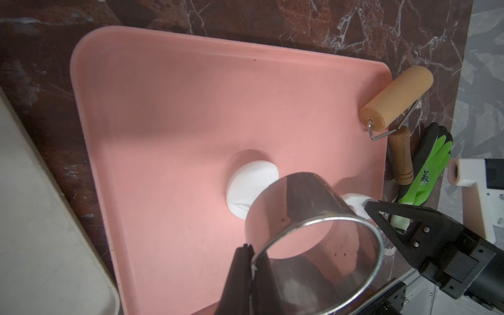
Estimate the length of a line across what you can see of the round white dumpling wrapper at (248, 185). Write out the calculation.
Physical span ≈ 6.5 cm
Edges: (229, 209), (268, 161)
Span in the image = √((268 - 229)² + (209 - 161)²) = 62 px
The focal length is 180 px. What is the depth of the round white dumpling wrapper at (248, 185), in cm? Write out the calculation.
Depth = focal length · physical span / span in the image = 180 · 6.5 / 62 = 18.9 cm
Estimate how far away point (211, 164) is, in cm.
17.9
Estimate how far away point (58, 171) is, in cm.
13.2
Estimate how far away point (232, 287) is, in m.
0.067
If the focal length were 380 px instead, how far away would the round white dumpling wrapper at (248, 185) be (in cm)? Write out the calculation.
Depth = focal length · physical span / span in the image = 380 · 6.5 / 62 = 39.8 cm
